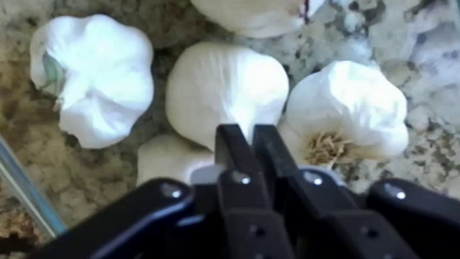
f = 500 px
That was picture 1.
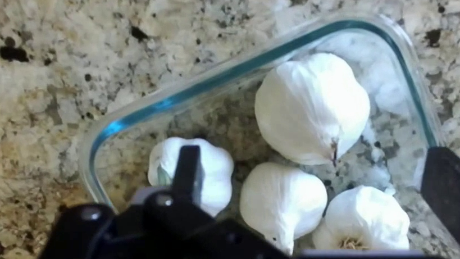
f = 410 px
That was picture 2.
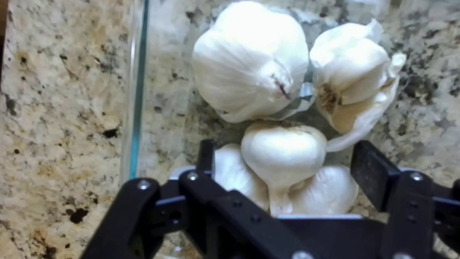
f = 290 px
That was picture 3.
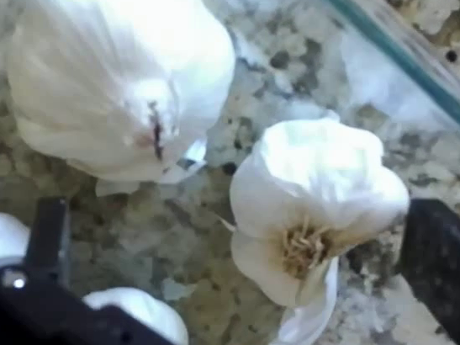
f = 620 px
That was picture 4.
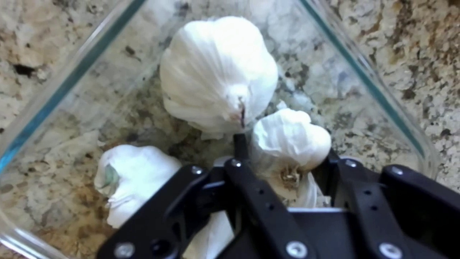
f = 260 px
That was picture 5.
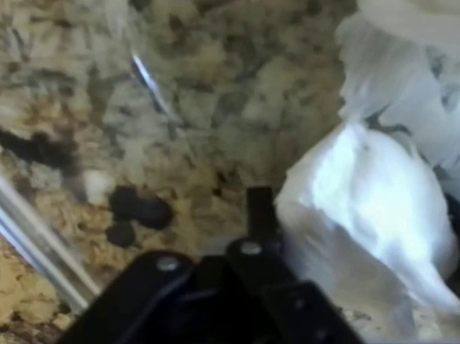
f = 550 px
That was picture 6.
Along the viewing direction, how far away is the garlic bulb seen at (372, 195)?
around 12.8 centimetres
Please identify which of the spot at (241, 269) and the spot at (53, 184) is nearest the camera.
the spot at (241, 269)
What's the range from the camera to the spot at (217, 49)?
around 15.2 centimetres
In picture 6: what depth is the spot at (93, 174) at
around 18.4 centimetres
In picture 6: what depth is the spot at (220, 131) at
around 16.6 centimetres
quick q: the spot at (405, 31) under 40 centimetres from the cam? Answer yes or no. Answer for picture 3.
yes
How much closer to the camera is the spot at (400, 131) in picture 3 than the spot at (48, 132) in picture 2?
7.2 centimetres
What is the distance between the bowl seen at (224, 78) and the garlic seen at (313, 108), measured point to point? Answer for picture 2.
around 6.5 centimetres
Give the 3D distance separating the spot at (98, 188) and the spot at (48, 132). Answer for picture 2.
around 4.7 centimetres
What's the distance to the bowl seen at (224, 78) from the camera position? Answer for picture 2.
around 24.5 centimetres
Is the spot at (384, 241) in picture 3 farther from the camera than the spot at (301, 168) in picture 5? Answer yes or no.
no
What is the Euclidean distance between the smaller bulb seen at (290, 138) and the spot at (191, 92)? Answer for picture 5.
around 5.6 centimetres
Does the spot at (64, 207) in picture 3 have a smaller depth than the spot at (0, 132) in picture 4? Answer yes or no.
no
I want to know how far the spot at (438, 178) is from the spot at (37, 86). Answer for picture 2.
around 22.4 centimetres
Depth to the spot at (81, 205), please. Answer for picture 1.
around 24.3 centimetres
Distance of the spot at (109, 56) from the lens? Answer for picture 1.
around 17.2 centimetres
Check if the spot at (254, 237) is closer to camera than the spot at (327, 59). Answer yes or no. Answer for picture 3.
yes
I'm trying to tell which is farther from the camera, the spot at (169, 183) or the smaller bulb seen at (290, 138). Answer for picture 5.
the smaller bulb seen at (290, 138)
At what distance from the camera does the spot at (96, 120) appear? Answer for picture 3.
around 19.5 centimetres
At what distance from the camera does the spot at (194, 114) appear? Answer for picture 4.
around 16.2 centimetres
